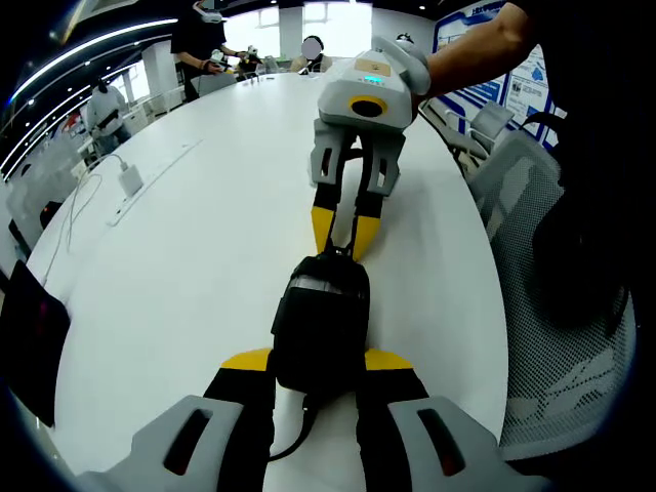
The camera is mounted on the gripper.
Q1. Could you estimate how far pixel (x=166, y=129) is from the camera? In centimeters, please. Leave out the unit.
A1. 54.3

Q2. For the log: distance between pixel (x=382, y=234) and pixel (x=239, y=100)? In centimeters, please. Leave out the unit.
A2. 83.8

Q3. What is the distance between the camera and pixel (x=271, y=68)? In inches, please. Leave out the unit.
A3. 117.0

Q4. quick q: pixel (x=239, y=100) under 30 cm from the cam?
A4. Nope

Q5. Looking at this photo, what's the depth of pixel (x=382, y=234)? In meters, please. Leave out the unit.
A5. 0.244

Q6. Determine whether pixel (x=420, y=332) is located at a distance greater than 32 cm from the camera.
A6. Nope

